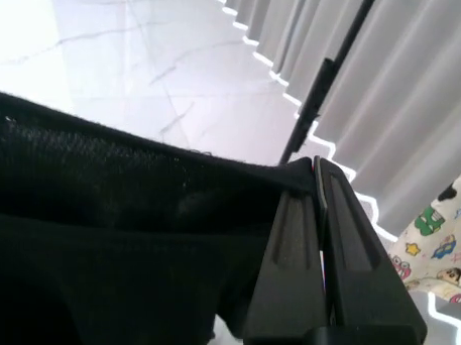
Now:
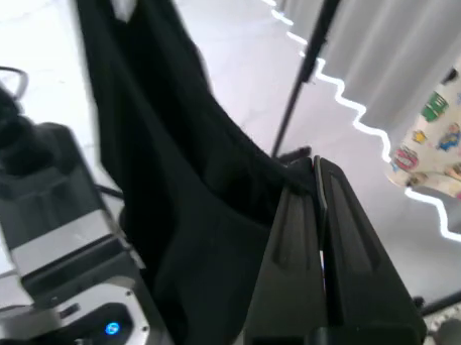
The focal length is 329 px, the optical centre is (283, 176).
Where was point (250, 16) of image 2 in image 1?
[248, 75]
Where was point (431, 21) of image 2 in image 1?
[423, 99]
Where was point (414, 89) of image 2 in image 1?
[405, 161]
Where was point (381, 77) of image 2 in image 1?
[373, 146]
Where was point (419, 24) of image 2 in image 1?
[411, 101]
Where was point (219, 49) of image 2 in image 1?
[214, 105]
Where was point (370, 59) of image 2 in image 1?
[363, 127]
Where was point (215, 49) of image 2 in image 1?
[209, 105]
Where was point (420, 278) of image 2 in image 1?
out of view
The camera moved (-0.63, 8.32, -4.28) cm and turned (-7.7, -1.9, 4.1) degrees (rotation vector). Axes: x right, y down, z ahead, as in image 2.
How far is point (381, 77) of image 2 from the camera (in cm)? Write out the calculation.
Match in image 1: (373, 146)
Lens distortion: small
Corrected for the turn = (373, 146) rotated by (7.7, 1.9, -4.1) degrees = (383, 93)
Shift in y = 93 - 77 = 16 px
Pixels from centre = 93 - 176 = -83 px
Depth = (focal length * move down - pixels from centre * move ahead) / shift = (329 * 8.32 - (-83) * (-4.28)) / 16 = (2737.28 - 355.24) / 16 = 2382.04 / 16 = 148.9 cm
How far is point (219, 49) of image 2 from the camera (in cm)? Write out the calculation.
Match in image 1: (214, 105)
Lens distortion: small
Corrected for the turn = (214, 105) rotated by (7.7, 1.9, -4.1) degrees = (216, 63)
Shift in y = 63 - 49 = 14 px
Pixels from centre = 63 - 176 = -113 px
Depth = (focal length * move down - pixels from centre * move ahead) / shift = (329 * 8.32 - (-113) * (-4.28)) / 14 = (2737.28 - 483.64) / 14 = 2253.64 / 14 = 161.0 cm
